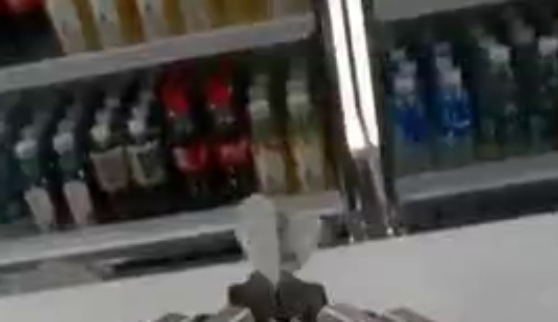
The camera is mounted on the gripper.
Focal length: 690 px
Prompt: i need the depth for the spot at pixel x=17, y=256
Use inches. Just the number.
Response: 49.7

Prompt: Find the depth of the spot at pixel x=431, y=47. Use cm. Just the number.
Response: 128.6

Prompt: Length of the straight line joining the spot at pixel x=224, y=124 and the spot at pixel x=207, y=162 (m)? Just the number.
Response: 0.080

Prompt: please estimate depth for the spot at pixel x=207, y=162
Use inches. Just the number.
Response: 48.4

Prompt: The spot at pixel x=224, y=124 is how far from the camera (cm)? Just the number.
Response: 119.6

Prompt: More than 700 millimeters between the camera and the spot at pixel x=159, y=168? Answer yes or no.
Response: yes

